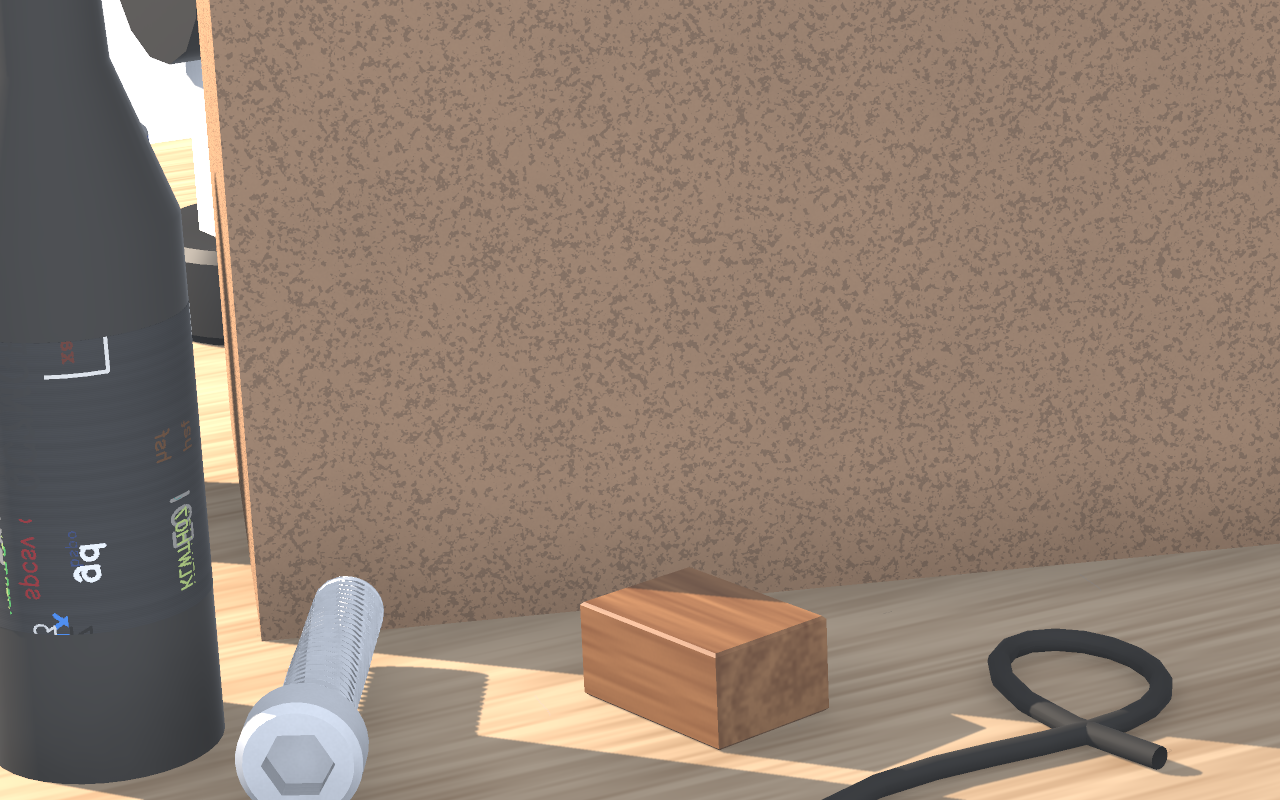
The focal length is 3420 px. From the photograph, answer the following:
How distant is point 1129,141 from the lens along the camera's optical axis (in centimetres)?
94.0

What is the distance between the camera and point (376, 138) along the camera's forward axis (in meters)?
0.91

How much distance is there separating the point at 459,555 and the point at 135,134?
0.17 m

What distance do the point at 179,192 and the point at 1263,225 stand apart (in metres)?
0.62

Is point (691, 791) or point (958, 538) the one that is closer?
point (691, 791)

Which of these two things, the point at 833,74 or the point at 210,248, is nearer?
the point at 833,74

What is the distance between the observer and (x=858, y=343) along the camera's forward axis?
37.19 inches

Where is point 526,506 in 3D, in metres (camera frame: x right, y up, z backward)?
(-0.031, -0.029, -0.943)

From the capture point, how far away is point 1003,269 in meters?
0.94

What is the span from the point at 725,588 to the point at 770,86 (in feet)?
0.45

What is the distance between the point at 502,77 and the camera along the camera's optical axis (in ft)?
2.98

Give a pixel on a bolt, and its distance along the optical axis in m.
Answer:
(316,704), 0.818 m

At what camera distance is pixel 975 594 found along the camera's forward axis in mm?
954

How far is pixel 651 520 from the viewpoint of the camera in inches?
37.42

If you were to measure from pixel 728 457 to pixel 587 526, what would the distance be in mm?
44

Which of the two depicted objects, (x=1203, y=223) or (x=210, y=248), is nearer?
(x=1203, y=223)

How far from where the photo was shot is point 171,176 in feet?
4.85

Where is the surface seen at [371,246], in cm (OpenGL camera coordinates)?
(-7.2, 4.1, -91.5)
